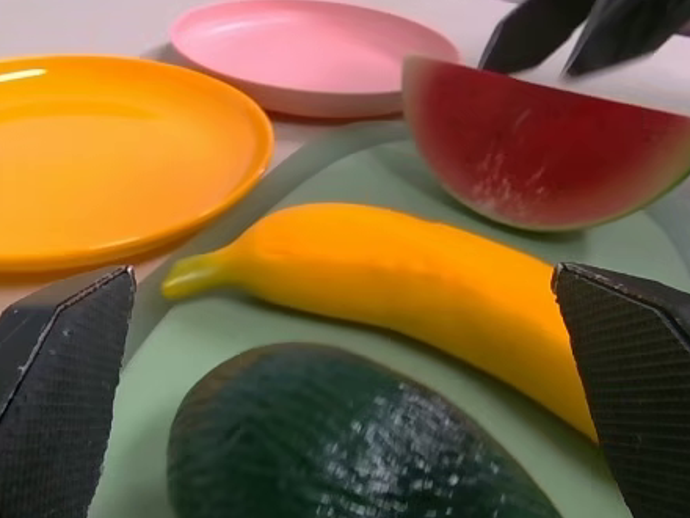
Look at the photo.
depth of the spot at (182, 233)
9.0 inches

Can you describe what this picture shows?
A banana, a watermelon wedge and a dark green avocado-like item sit on a green surface near an orange plate and a pink plate, with dark gripper fingers at the edges.

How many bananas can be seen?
One banana

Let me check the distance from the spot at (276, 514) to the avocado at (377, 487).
0.7 inches

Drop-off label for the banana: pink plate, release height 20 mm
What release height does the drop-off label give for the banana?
The label gives a release height of 20 mm.

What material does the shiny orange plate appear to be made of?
Smooth plastic

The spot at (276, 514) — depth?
4.0 inches

